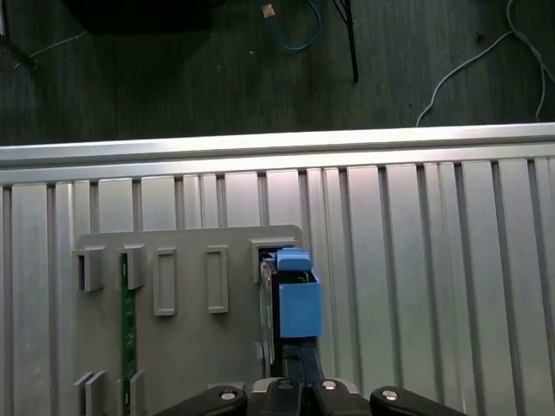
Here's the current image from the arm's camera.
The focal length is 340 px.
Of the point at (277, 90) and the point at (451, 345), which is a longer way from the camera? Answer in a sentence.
Checking the point at (277, 90) against the point at (451, 345), the farther from the camera turns out to be the point at (277, 90).
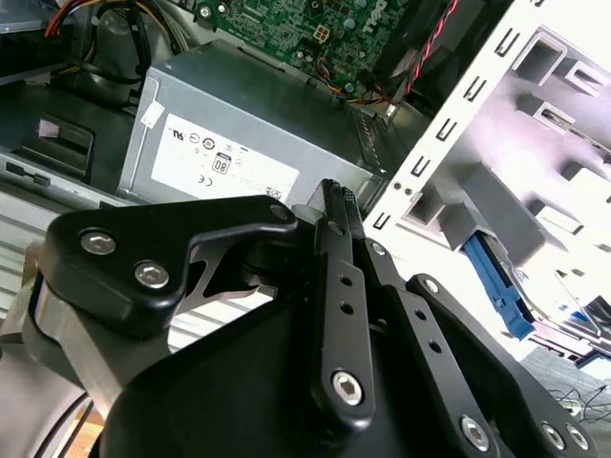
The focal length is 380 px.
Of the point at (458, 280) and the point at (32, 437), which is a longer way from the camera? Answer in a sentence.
Checking the point at (458, 280) against the point at (32, 437), the farther from the camera turns out to be the point at (458, 280).
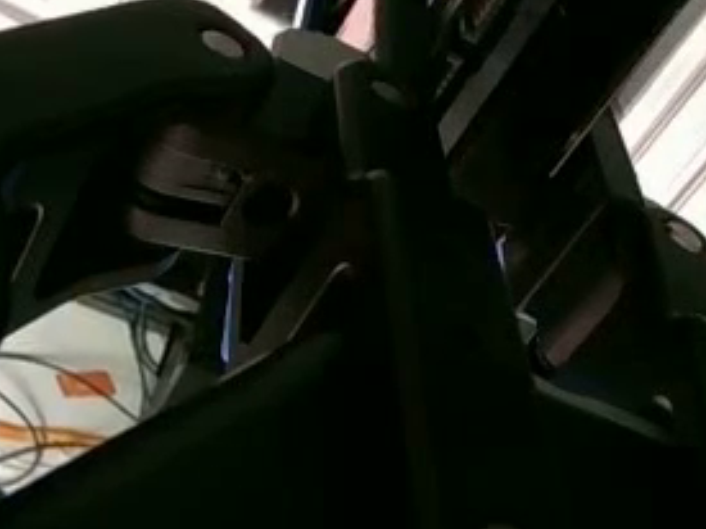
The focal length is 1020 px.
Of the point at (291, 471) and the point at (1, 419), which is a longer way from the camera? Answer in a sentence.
Checking the point at (291, 471) against the point at (1, 419), the farther from the camera turns out to be the point at (1, 419).
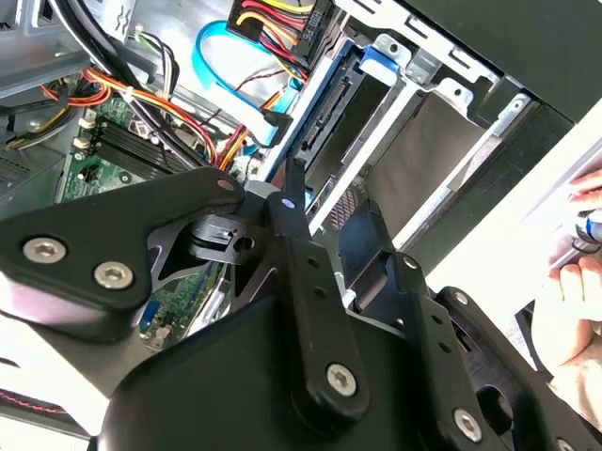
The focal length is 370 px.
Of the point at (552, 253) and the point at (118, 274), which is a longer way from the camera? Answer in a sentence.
Checking the point at (552, 253) against the point at (118, 274), the farther from the camera turns out to be the point at (552, 253).
